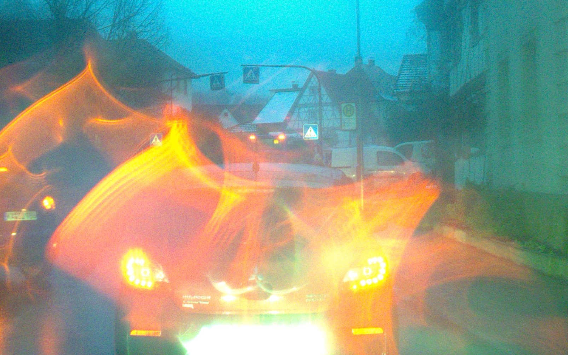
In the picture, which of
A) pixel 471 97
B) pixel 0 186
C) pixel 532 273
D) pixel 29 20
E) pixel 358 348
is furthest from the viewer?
pixel 29 20

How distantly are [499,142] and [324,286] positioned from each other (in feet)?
51.3

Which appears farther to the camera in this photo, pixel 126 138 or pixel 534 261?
pixel 126 138

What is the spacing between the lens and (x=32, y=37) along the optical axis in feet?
118

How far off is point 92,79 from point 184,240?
38604 mm

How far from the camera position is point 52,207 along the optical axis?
565 inches

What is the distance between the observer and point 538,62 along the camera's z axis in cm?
1754

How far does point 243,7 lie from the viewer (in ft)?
21.1

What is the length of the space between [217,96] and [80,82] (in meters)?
25.9

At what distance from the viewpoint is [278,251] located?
6454 millimetres

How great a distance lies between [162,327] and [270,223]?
31.0 inches

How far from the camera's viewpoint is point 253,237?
643 cm

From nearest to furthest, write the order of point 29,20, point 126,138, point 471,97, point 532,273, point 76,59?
point 532,273
point 471,97
point 29,20
point 76,59
point 126,138

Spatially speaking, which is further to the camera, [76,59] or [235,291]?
[76,59]

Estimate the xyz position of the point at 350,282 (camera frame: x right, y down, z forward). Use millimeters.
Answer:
(353, 551, 6439)

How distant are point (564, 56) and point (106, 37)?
3045cm

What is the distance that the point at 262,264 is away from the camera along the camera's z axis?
6380 mm

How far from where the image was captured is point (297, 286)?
21.0ft

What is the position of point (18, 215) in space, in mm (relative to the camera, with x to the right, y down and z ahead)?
(-3061, 440, 13954)

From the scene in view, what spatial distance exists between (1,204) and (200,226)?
7.94 metres

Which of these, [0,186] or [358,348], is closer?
[358,348]

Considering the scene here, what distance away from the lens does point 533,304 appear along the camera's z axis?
38.9 feet

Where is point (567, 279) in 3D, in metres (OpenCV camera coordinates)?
(3.20, 1.14, 13.75)
